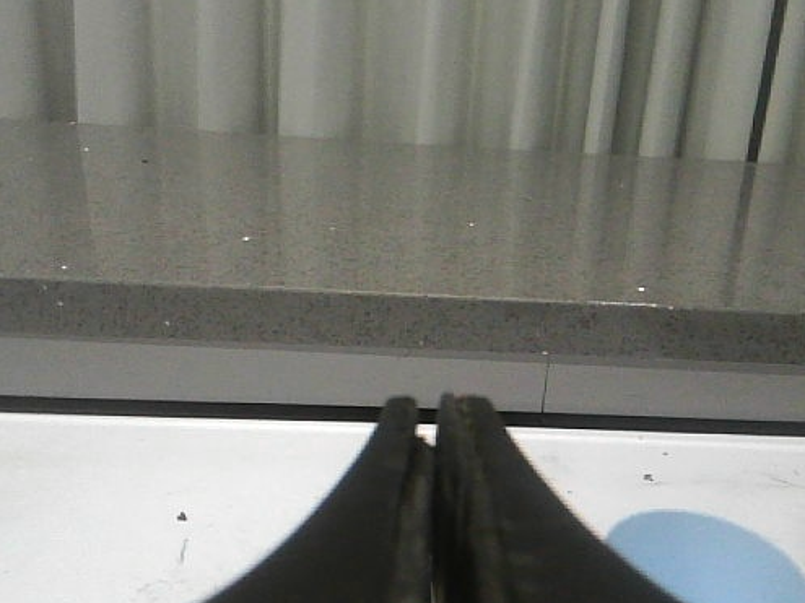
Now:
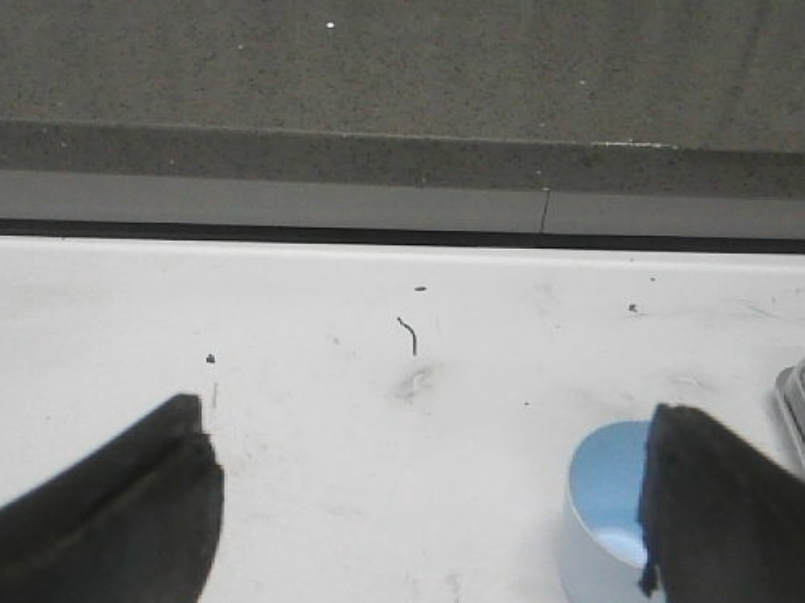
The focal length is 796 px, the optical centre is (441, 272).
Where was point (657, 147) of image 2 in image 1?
[653, 306]
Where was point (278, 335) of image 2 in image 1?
[261, 496]
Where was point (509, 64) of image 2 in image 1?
[502, 253]
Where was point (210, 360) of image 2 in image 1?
[182, 517]
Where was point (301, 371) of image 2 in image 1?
[284, 528]
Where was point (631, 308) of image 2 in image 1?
[647, 477]
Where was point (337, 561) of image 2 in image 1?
out of view
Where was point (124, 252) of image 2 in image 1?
[101, 424]
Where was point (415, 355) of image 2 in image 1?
hidden
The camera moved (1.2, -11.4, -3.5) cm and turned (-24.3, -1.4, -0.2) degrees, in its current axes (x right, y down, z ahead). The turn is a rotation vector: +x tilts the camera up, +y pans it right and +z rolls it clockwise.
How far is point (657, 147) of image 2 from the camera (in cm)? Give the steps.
Same point in image 1: (653, 306)
Lens distortion: small
Corrected for the turn = (653, 306) rotated by (24.3, 1.4, 0.2) degrees = (692, -47)
Parallax in y = -47 − 147 = -194 px
Pixels from centre = -47 − 272 = -319 px
Depth = (focal length × move down − pixels from centre × move ahead) / parallax = (796 × (-11.4) − (-319) × (-3.5)) / (-194) = (-9074.4 − 1116.5) / (-194) = -10190.9 / (-194) = 52.5 cm
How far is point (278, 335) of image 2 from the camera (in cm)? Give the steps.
Same point in image 1: (261, 496)
Lens distortion: small
Corrected for the turn = (261, 496) rotated by (24.3, 1.4, 0.2) degrees = (286, 151)
Parallax in y = 151 − 335 = -184 px
Pixels from centre = 151 − 272 = -121 px
Depth = (focal length × move down − pixels from centre × move ahead) / parallax = (796 × (-11.4) − (-121) × (-3.5)) / (-184) = (-9074.4 − 423.5) / (-184) = -9497.9 / (-184) = 51.6 cm
